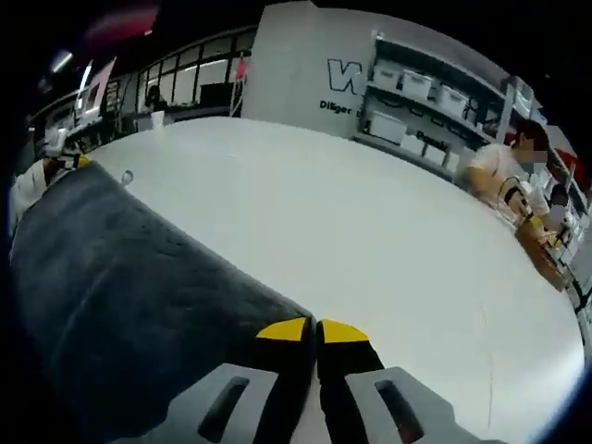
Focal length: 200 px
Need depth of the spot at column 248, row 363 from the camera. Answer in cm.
5.9 cm
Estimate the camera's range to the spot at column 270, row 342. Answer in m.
0.075 m
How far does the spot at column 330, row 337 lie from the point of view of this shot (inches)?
3.1 in
